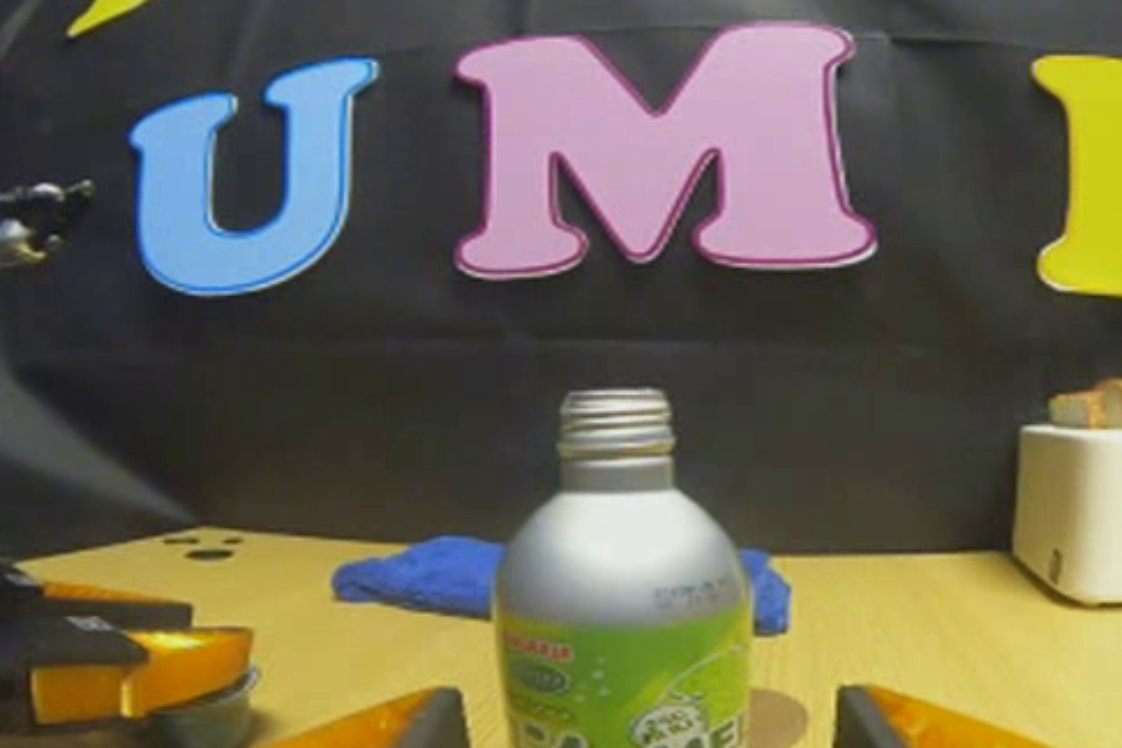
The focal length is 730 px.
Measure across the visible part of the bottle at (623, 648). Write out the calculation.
Physical size: about 6.4 cm
Endpoints: (497, 648), (751, 648)
Size in the image = 751 - 497 = 254 px
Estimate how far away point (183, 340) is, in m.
0.67
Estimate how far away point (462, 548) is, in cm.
64.5
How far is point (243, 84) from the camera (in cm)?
62.1
